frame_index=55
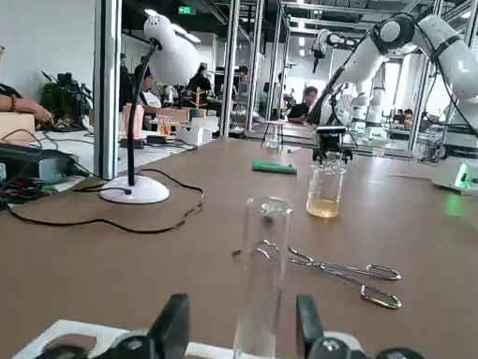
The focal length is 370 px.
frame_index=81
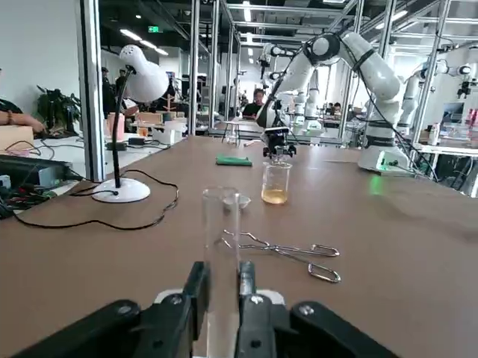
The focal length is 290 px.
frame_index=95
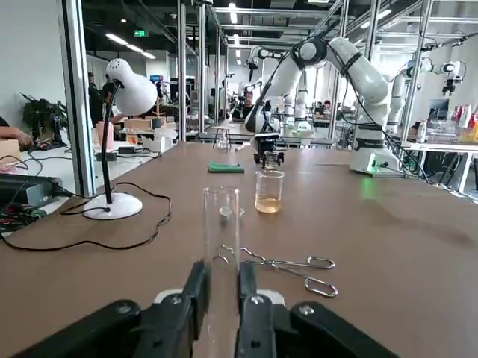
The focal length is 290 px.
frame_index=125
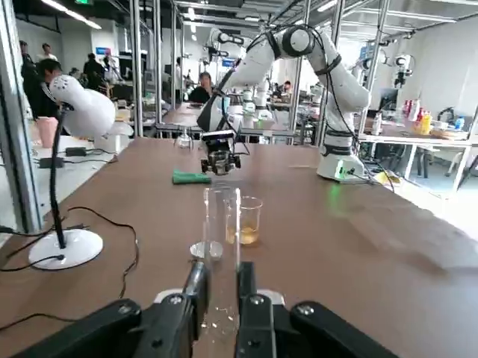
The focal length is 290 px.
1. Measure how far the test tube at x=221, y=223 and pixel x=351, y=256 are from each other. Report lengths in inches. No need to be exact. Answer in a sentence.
Going straight from the test tube at x=221, y=223 to pixel x=351, y=256 covers 25 inches.
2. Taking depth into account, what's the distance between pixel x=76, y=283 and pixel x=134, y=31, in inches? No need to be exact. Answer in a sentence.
From pixel x=76, y=283 to pixel x=134, y=31 it is 63 inches.
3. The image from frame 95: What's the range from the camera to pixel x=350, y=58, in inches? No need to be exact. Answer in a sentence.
Pixel x=350, y=58 has a depth from the camera of 45 inches.
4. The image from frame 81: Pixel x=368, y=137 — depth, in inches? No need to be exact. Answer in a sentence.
The camera is separated from pixel x=368, y=137 by 49 inches.
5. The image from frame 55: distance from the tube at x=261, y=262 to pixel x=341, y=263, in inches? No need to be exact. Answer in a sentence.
Going straight from the tube at x=261, y=262 to pixel x=341, y=263 covers 17 inches.
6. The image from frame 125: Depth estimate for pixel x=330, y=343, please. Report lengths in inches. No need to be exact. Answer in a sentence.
From the look of it, pixel x=330, y=343 is 3 inches from the camera.
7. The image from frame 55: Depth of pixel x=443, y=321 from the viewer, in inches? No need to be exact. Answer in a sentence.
From the lens, pixel x=443, y=321 is about 15 inches away.
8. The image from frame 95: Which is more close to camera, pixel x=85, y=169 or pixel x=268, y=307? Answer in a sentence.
Comparing pixel x=85, y=169 with pixel x=268, y=307, the nearer to the camera is pixel x=268, y=307.
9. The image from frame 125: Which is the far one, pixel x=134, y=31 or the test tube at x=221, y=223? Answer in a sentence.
Between pixel x=134, y=31 and the test tube at x=221, y=223, the greater distance from the camera belongs to pixel x=134, y=31.
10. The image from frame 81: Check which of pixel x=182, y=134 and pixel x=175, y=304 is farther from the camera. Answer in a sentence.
For pixel x=182, y=134 versus pixel x=175, y=304, the deeper object is pixel x=182, y=134.
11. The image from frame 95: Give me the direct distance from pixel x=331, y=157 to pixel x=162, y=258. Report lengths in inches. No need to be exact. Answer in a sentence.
distance from pixel x=331, y=157 to pixel x=162, y=258 is roughly 53 inches
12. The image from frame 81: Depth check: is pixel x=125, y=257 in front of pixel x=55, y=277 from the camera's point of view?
No
